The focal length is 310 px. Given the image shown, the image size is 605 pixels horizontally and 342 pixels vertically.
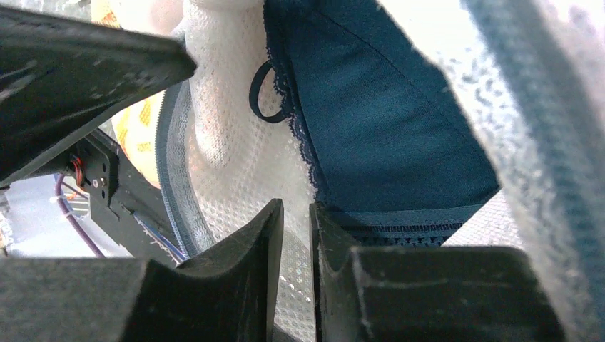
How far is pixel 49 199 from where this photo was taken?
443 mm

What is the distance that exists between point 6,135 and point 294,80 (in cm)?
10.5

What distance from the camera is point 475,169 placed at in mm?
118

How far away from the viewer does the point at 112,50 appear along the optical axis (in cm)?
8.5

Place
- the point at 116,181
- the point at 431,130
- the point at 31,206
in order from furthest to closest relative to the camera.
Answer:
the point at 31,206
the point at 116,181
the point at 431,130

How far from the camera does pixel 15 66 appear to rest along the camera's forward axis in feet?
0.263

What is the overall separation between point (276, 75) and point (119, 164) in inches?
10.84

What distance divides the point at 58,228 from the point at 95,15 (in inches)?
14.21

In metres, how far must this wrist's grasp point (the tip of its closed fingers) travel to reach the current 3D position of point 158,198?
0.212

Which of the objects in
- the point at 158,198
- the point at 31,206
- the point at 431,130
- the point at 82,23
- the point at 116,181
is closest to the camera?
the point at 82,23

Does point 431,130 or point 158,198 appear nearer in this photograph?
point 431,130

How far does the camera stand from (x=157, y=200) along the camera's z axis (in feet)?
1.010

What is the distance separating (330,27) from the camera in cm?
13.1

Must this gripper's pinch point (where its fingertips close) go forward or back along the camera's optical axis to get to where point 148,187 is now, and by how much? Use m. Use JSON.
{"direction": "forward", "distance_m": 0.162}

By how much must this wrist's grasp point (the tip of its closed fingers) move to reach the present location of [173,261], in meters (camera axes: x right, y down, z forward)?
(-0.126, 0.072, 0.153)

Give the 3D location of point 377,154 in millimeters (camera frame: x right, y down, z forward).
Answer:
(31, -6, 136)

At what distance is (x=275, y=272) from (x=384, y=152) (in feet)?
0.221

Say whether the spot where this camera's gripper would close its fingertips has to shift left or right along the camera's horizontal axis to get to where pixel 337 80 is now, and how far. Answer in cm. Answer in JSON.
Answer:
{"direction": "right", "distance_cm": 1.9}

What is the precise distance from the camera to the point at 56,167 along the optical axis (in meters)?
0.356

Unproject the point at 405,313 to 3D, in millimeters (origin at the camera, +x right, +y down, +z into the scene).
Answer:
(9, 14, 30)

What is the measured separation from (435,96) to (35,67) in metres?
0.128

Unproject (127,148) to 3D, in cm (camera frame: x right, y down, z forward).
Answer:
(-14.1, -1.6, 24.0)

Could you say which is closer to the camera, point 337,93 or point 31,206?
point 337,93

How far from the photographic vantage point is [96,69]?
88mm

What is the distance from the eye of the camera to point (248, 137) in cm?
13.9

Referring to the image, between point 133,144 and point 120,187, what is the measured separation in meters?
0.141

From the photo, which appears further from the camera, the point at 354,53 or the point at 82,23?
the point at 354,53
